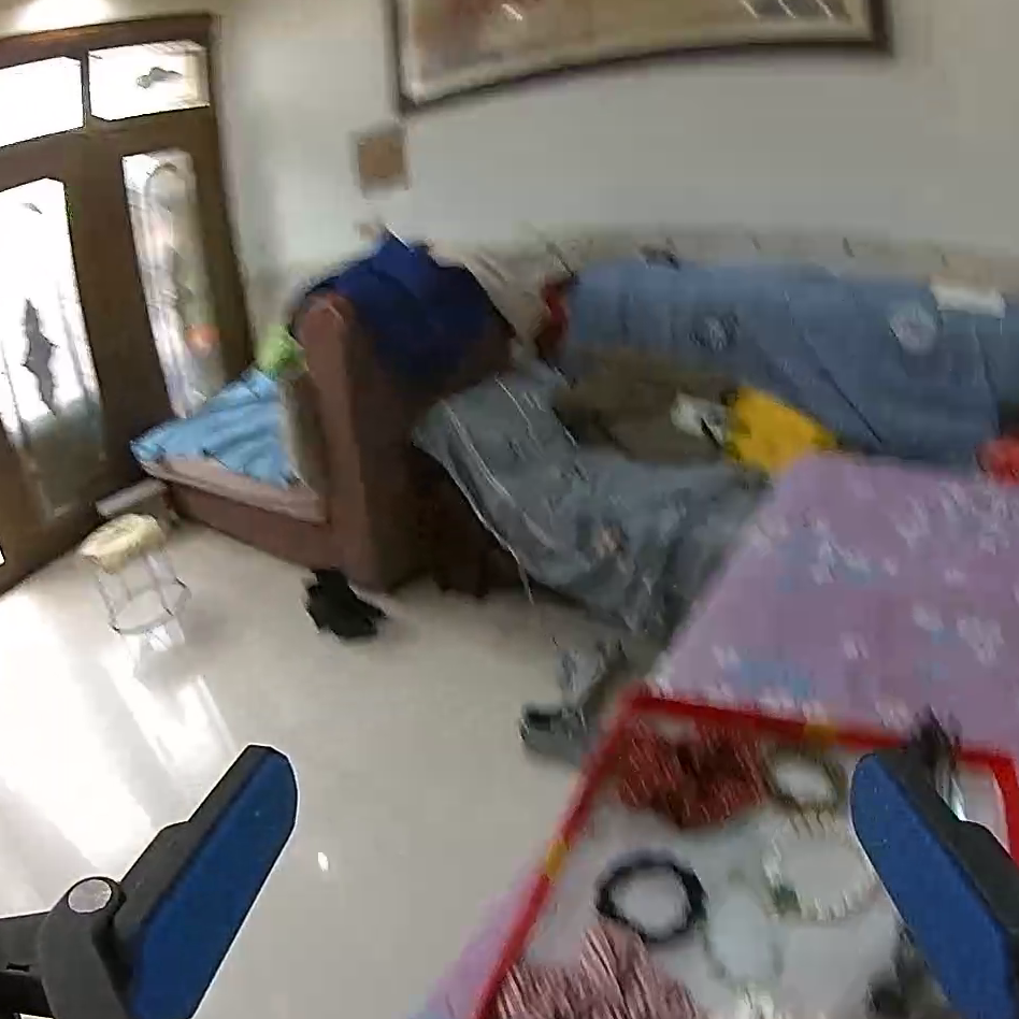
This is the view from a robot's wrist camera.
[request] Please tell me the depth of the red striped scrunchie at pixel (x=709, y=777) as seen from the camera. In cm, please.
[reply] 36.0 centimeters
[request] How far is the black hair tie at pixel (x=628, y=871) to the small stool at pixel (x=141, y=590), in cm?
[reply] 254.6 centimeters
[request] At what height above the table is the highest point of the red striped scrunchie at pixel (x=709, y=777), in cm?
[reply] 4.5 centimeters
